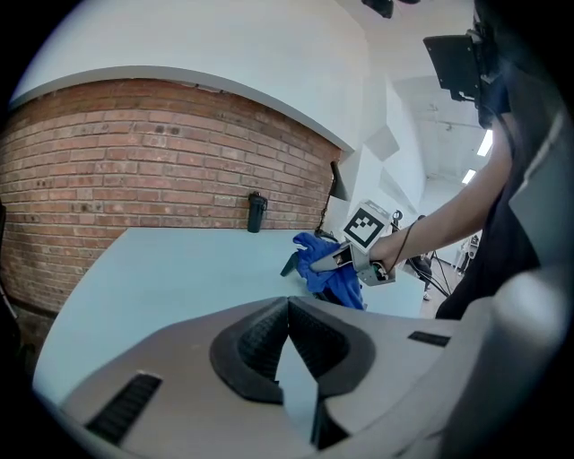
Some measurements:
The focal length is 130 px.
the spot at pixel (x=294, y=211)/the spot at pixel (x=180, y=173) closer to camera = spot at pixel (x=180, y=173)
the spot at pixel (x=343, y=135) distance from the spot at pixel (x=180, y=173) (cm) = 95.9
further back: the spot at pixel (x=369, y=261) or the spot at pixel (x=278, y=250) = spot at pixel (x=278, y=250)
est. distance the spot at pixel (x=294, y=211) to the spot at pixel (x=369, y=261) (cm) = 71.2
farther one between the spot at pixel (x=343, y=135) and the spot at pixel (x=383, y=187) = spot at pixel (x=383, y=187)
